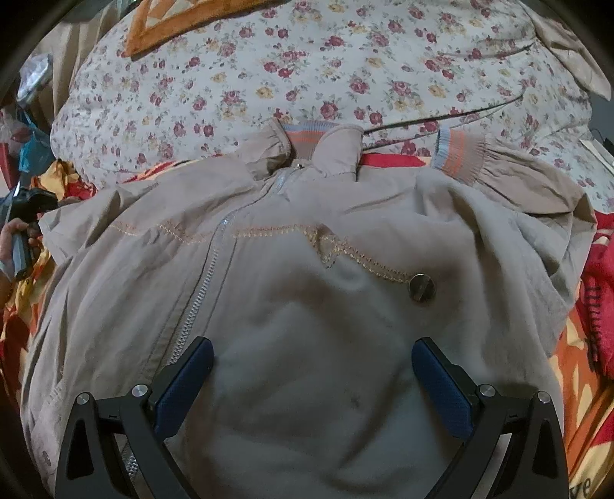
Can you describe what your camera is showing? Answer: A greyish-beige zip jacket is spread out in front of my gripper on patterned bedding, with floral fabric behind it and part of another gripper at the left edge.
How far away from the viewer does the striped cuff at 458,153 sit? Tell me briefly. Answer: Maybe 177 mm.
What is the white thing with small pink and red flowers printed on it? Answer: It is a piece of floral fabric that looks like a quilt or blanket.
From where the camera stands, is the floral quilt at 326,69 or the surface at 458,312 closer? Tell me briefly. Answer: The surface at 458,312 is nearer the lens.
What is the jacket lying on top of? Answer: Colourful orange and red patterned fabric
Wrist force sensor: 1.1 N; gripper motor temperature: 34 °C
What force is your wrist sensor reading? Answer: My wrist force sensor reads 1.1 N.
